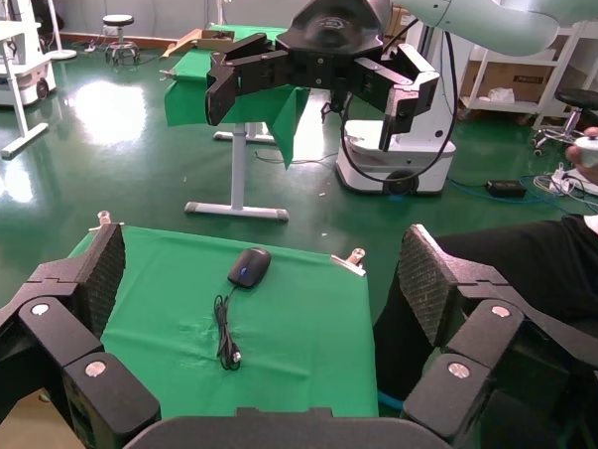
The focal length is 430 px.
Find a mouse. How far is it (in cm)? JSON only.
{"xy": [250, 266], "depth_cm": 80.3}
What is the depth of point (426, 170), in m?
2.122
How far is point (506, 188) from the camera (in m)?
2.310
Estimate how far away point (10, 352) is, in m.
0.099
